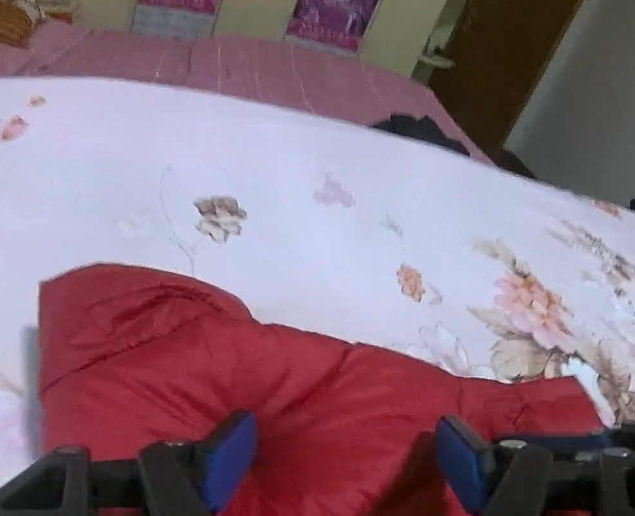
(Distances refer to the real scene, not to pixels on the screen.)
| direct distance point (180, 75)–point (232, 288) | 1217 mm |
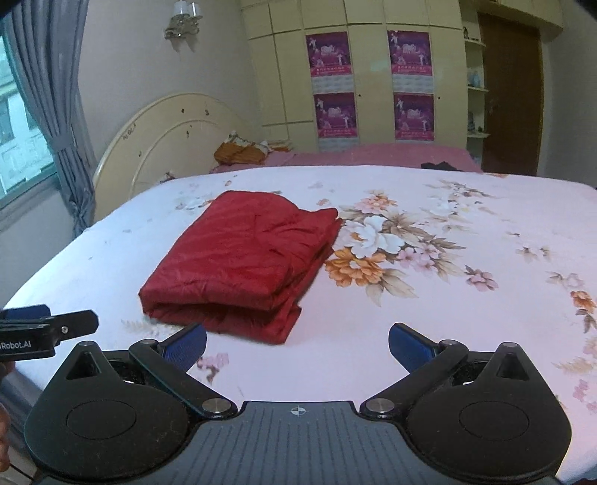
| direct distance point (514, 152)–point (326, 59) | 2317 mm |
